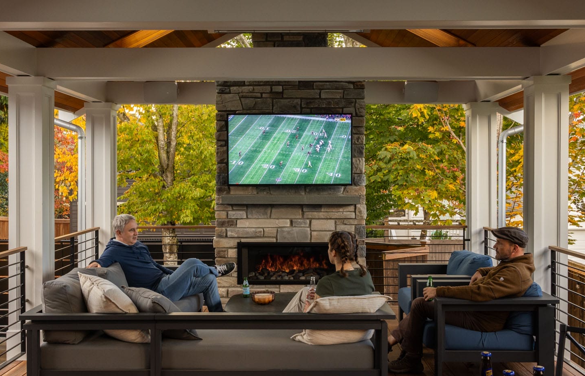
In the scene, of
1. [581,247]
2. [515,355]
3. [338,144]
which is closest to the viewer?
[515,355]

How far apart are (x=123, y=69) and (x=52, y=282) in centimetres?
232

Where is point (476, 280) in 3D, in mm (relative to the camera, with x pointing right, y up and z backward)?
(1362, -685, -4651)

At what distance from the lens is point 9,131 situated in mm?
5343

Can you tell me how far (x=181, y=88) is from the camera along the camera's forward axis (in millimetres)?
7944

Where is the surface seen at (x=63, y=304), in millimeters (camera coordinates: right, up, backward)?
(-1444, -731, -3866)

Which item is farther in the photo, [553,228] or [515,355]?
[553,228]

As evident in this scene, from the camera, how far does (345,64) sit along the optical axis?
546 cm

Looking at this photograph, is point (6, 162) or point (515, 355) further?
point (6, 162)

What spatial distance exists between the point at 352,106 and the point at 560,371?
5.04m

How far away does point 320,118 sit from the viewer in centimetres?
720

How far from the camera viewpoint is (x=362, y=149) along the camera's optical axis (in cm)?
729

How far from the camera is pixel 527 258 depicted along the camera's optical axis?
14.3ft

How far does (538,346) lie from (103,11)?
3.60 meters

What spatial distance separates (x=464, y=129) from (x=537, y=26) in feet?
24.6

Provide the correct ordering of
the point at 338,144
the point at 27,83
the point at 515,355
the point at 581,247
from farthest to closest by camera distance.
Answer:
the point at 581,247, the point at 338,144, the point at 27,83, the point at 515,355

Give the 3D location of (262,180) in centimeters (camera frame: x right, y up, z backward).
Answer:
(-35, 9, -719)

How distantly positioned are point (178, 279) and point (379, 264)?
444cm

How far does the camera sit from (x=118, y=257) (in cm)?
518

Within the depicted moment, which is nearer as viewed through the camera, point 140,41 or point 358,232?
point 140,41

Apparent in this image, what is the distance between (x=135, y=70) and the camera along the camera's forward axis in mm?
5499

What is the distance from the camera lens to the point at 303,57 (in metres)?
5.49

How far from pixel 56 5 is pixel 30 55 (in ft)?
6.56
